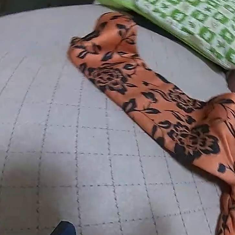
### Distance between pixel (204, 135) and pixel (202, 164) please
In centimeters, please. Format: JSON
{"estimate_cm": 4.9}

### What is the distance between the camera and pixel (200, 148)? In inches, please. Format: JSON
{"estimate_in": 8.8}

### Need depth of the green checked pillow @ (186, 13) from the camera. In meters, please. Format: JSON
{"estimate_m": 0.514}

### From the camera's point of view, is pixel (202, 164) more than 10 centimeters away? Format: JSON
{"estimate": true}

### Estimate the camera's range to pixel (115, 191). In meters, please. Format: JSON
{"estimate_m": 0.177}

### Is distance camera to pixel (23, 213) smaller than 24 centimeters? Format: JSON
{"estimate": true}

